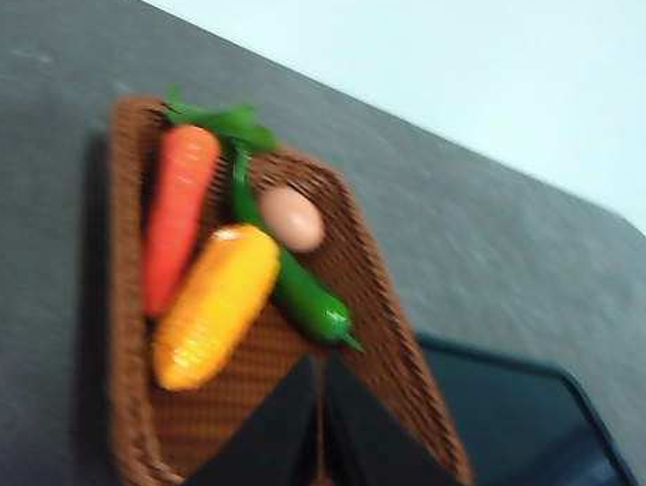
Prompt: What's the range from the camera to the red-orange carrot at pixel column 176, row 216?
A. 395 mm
B. 562 mm
Response: A. 395 mm

Prompt: Compare the spot at pixel column 76, row 199 with the corn at pixel column 214, row 309: which one is closer to the camera?
A. the spot at pixel column 76, row 199
B. the corn at pixel column 214, row 309
Response: B. the corn at pixel column 214, row 309

Prompt: Is the green pepper at pixel column 297, row 288 more in the foreground than the spot at pixel column 373, row 416?
A. Yes
B. No
Response: B. No

Prompt: Work out whether the spot at pixel column 124, row 202 or the spot at pixel column 272, row 20 is the more distant one.
A. the spot at pixel column 272, row 20
B. the spot at pixel column 124, row 202
Response: A. the spot at pixel column 272, row 20

Prompt: 700 mm — is the spot at pixel column 418, row 416 closer than that to the camera?
A. Yes
B. No
Response: A. Yes

Prompt: How far from the green pepper at pixel column 297, row 288 is the red-orange carrot at pixel column 176, row 216?
A. 157 mm
B. 57 mm
C. 259 mm
D. 94 mm
Response: D. 94 mm

Prompt: How far away does the egg at pixel column 292, row 219 sit from the point where this was shot?
A. 266 mm
B. 473 mm
Response: B. 473 mm

Prompt: the depth at the spot at pixel column 268, row 362?
A. 406 mm
B. 278 mm
Response: A. 406 mm

